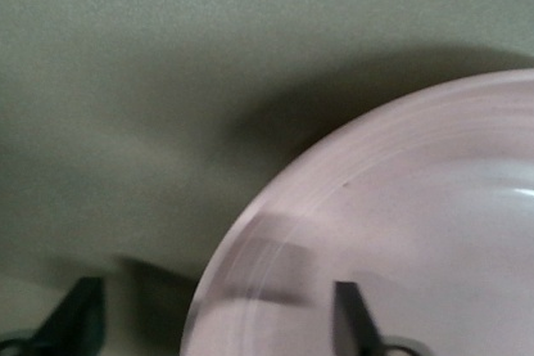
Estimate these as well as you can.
Find the left/right offset of the plate at <485, 203> relative to the tips of the gripper. Round it.
Answer:
Right: 9 cm.
image from the wrist: is it up or down to get on the plate at <485, 203>
Answer:
Up.
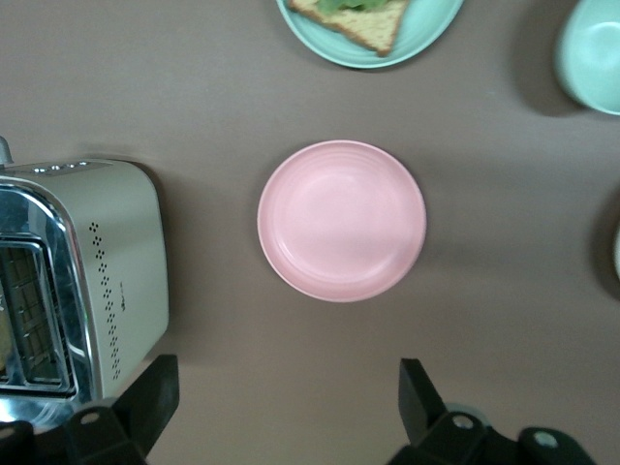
Find the left/right offset of the plate at <343, 212> relative to the tips of the gripper. Round it.
Answer:
Right: 5 cm.
image from the wrist: is it up or down to get on the plate at <343, 212>
Answer:
Up.
